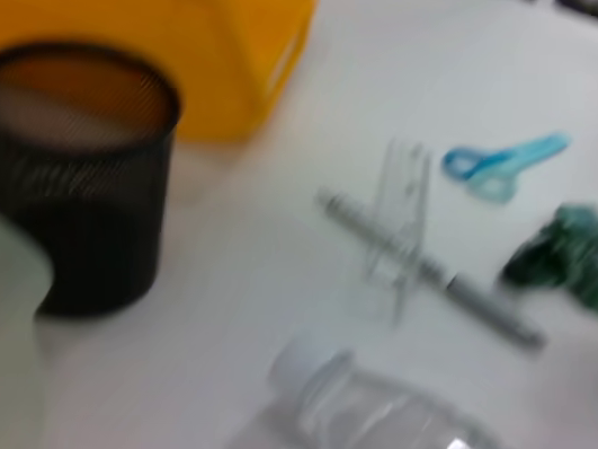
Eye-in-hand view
Guess how far the pen holder near (x=70, y=170) is from the lens. A rough figure will do. Answer: 0.25 meters
From where the camera sits, does the point at (x=176, y=109) lie nearer than the point at (x=253, y=212)? (yes/no) Answer: yes
does the point at (x=55, y=9) exceed 0.8 meters in distance from the camera
(yes/no) Answer: no
Tell me how far into the scene the point at (x=223, y=90) sits, measured from the camera. A rough figure will do. Answer: 0.39 meters
Estimate, in the real 3D scene, the distance from the point at (x=176, y=109) to the point at (x=223, y=90). A rough figure will do. Answer: 0.12 meters
Estimate the distance from the camera to the point at (x=417, y=47). A rough figure will do. Answer: 0.60 meters
Distance between the point at (x=253, y=212) and the pen holder near (x=70, y=170) please
A rough figure will do. Answer: 0.15 meters
